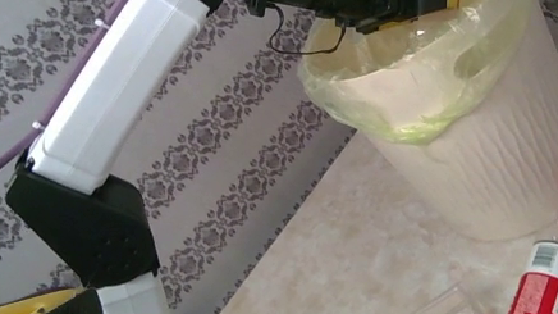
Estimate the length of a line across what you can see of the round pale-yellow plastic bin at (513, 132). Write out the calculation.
True size: about 23.1 cm
Edge pixels: (396, 169), (541, 8)
Size in the image = sqrt((541 - 396)^2 + (169 - 8)^2) = 217 px
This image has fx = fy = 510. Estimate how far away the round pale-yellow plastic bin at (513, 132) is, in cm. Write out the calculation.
Depth = focal length * true size / size in the image = 510 * 23.1 / 217 = 54.3 cm
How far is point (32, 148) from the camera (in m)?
0.39
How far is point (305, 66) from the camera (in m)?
0.56
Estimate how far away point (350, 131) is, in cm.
107.4
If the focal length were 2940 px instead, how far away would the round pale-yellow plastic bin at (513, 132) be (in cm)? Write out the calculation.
Depth = focal length * true size / size in the image = 2940 * 23.1 / 217 = 313.0 cm
